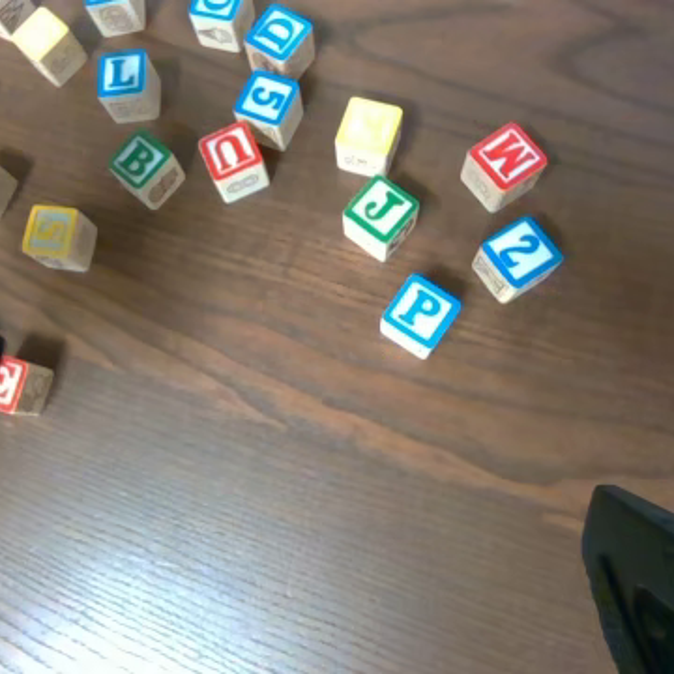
> Looking at a see-through print of this image from behind, is the blank yellow cube at (43, 38) to the right or left of the yellow-faced cube at (367, 137)?
right
> If the gripper moves left in the camera's view, relative to the blank yellow cube at (43, 38) is it heading toward it or away from it?
toward it
